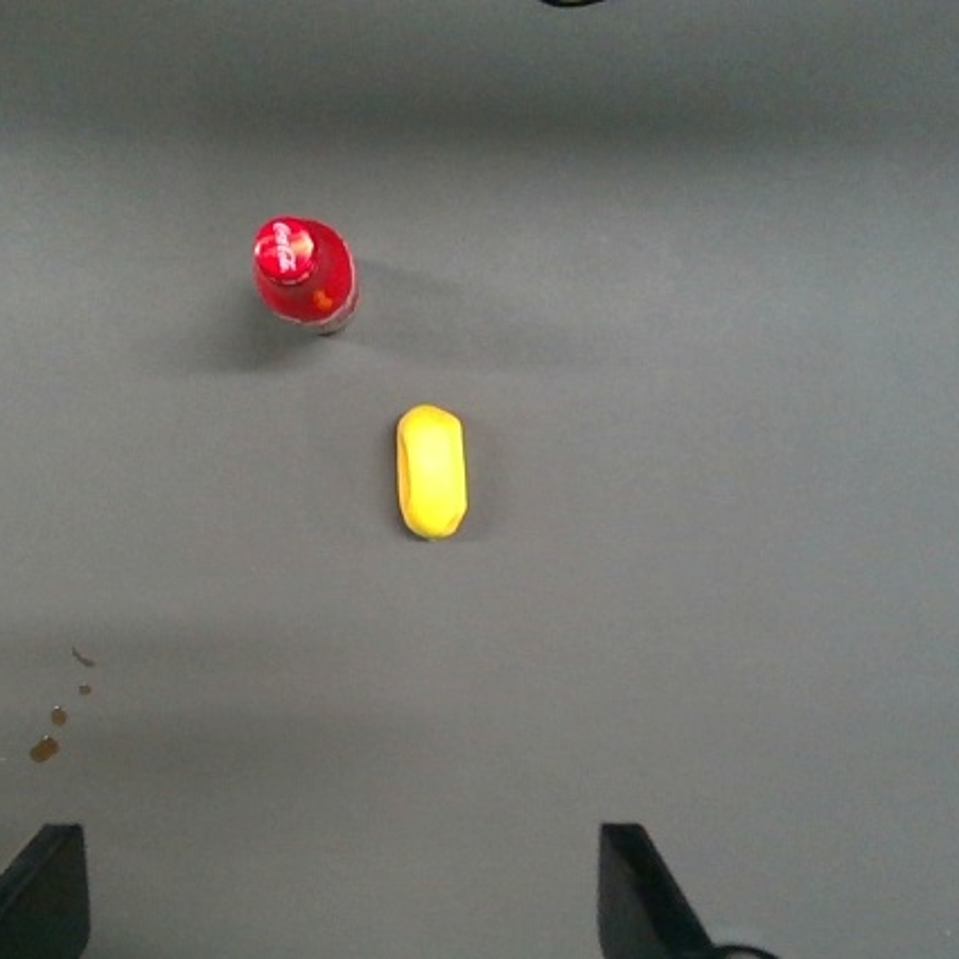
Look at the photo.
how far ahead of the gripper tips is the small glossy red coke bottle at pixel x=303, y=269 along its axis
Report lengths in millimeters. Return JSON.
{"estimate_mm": 241}
